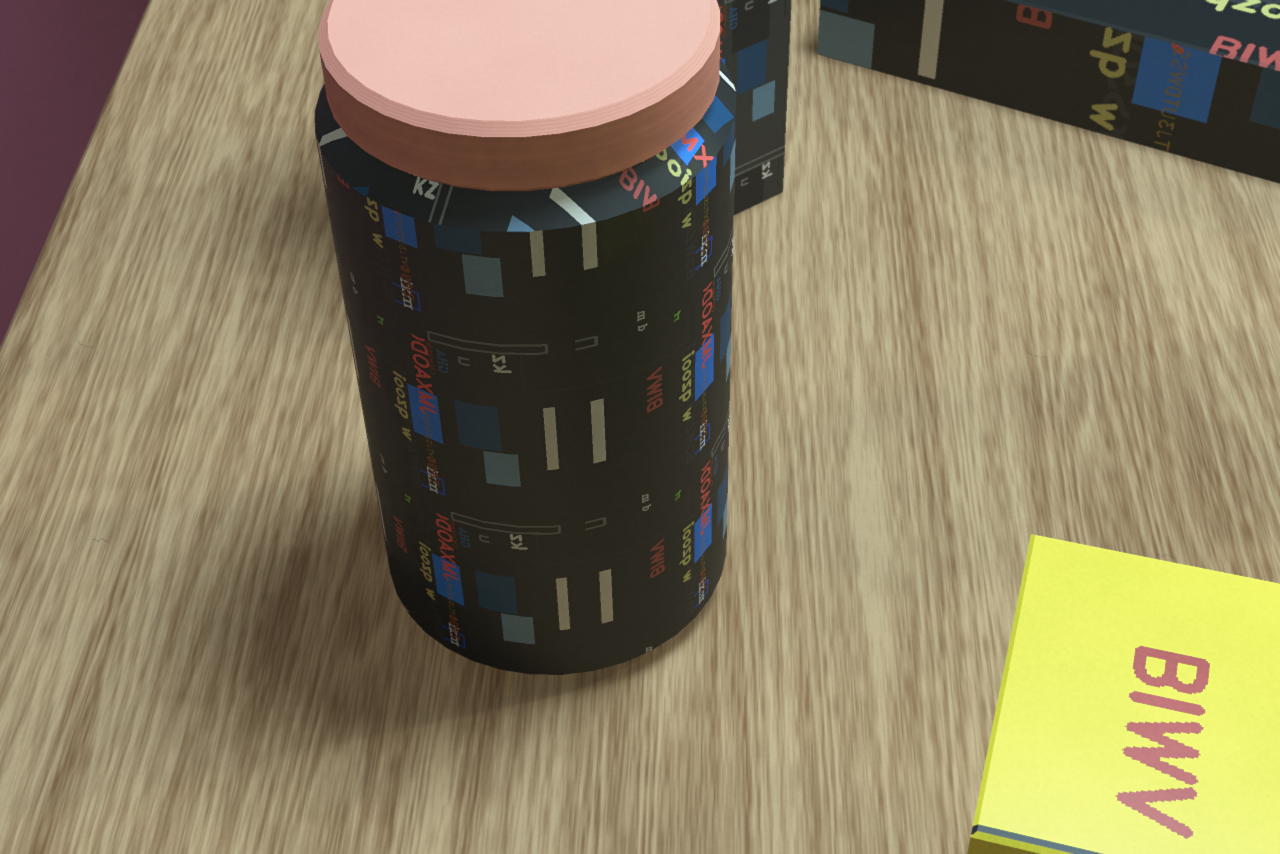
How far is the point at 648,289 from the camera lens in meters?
0.345

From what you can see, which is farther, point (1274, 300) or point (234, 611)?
point (1274, 300)

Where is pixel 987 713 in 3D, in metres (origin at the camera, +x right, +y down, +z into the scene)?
(0.078, 0.064, 0.411)

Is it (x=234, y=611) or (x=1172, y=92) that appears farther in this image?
(x=1172, y=92)

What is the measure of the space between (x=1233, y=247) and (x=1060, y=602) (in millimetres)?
257

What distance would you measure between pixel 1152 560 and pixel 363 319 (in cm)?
15.7

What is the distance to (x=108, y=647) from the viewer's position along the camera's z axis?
0.430 m

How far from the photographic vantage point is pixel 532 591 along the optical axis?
39.4 centimetres

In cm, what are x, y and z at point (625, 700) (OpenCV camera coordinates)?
(-0.3, 6.2, 41.6)

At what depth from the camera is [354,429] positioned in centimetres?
48.1

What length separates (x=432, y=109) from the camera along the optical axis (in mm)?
319

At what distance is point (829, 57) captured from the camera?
0.602 m

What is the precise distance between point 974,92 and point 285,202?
0.218m

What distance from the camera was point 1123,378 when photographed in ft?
1.606

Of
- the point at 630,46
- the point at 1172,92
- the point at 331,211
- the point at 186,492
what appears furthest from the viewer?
the point at 1172,92

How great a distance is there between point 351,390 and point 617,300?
0.167m

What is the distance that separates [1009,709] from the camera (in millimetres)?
290
